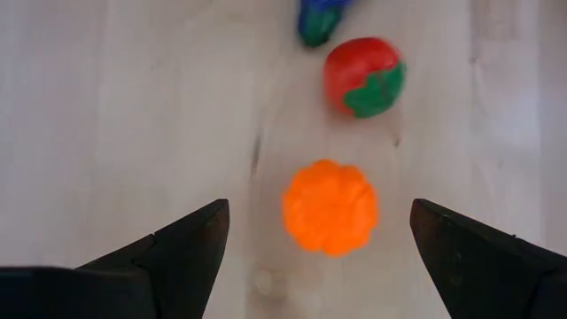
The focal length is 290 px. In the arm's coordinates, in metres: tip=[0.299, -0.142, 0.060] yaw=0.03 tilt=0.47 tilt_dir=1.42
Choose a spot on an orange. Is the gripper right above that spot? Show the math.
Orange: pixel (330, 206)
Going straight down, the gripper lands at: (300, 208)
Offset right in the picture ≈ 0.014 m
Offset up in the picture ≈ 0.001 m
Picture right, in the arm's axes = (cos(yaw), sin(yaw)) = (cos(0.03), sin(0.03)) = (1.000, 0.030)
Picture up, in the arm's axes = (-sin(yaw), cos(yaw)) = (-0.030, 1.000)
Move = offset right × picture right + offset up × picture up = 0.014 × (1.000, 0.030) + 0.001 × (-0.030, 1.000) = (0.014, 0.001) m
Goal = tip + move = (0.299, -0.142) + (0.014, 0.001) = (0.313, -0.141) m
Distance to move = √(0.014² + 0.001²) = 0.014 m
Lined up (within 0.02 m)? 0.014 < 0.02, so yes
